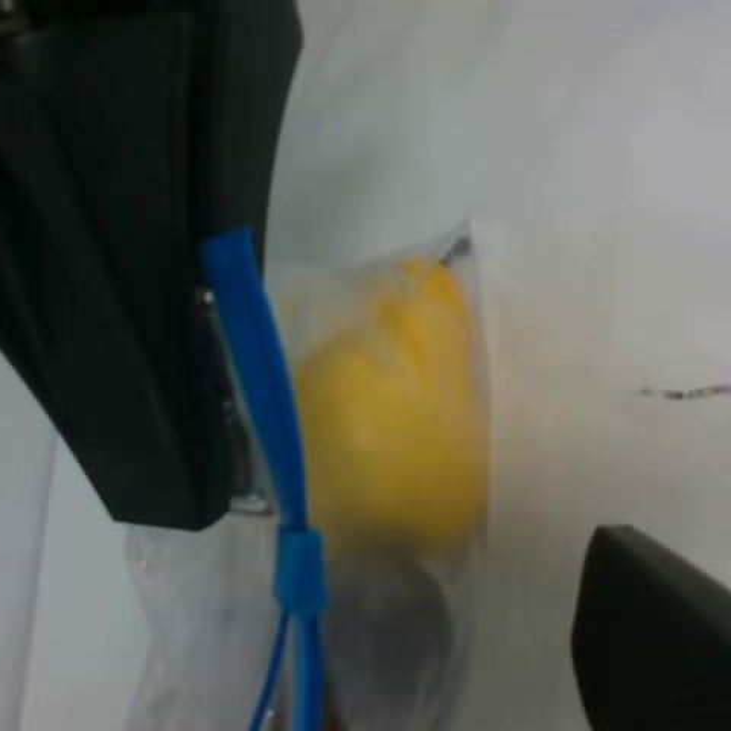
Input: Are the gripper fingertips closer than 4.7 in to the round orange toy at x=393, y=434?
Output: Yes.
